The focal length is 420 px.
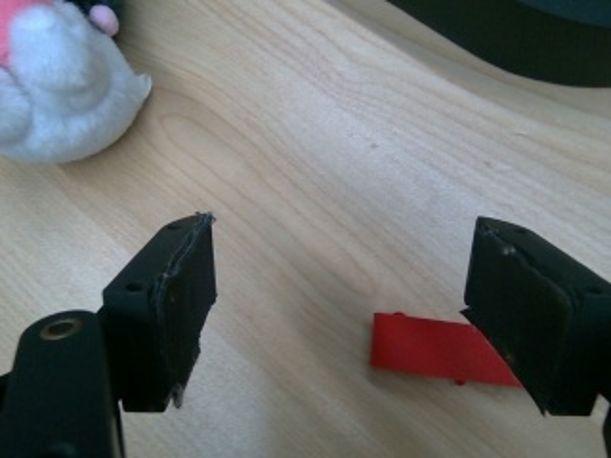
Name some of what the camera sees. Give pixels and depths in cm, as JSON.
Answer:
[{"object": "red tag", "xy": [438, 350], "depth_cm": 12.1}, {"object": "worktop", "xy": [361, 191], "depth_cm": 14.7}]

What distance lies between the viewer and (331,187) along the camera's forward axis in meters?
0.15

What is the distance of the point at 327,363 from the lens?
5.27 inches

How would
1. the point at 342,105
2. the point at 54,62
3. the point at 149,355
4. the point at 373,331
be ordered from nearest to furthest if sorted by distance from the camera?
the point at 149,355 < the point at 54,62 < the point at 373,331 < the point at 342,105

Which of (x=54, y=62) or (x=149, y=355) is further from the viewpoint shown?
(x=54, y=62)

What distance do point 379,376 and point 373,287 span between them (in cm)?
2.8

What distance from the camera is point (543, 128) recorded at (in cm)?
14.7

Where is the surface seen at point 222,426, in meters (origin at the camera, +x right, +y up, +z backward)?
(-0.026, -0.063, -0.132)

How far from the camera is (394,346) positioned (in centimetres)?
12.3

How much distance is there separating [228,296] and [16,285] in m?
0.08

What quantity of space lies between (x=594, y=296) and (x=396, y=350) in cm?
6.6

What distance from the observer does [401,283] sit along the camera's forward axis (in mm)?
138

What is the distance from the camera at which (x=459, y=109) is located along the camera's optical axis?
151 millimetres

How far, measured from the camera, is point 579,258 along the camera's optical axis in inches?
5.33

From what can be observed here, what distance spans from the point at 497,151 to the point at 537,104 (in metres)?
0.02

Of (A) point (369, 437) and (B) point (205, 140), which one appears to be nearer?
(A) point (369, 437)

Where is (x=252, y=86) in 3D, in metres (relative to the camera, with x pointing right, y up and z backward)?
(-0.020, 0.055, -0.160)

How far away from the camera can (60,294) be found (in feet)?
0.48
